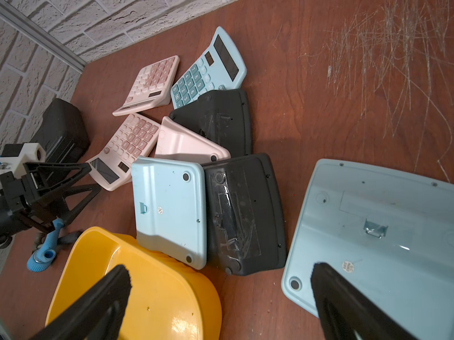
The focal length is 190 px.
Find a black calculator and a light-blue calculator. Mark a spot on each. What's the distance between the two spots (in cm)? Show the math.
Black calculator: pixel (242, 214), depth ≈ 19.8 cm
Light-blue calculator: pixel (386, 229), depth ≈ 16.3 cm
Difference in the image plane ≈ 12.0 cm
Depth difference = 19.8 - 16.3 = 3.5 cm
Straight-line distance = sqrt(difference in the image plane^2 + depth difference^2) = sqrt(12.0^2 + 3.5^2) = 12.5 cm
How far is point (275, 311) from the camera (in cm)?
20.1
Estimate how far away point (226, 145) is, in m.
0.254
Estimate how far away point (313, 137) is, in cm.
23.5
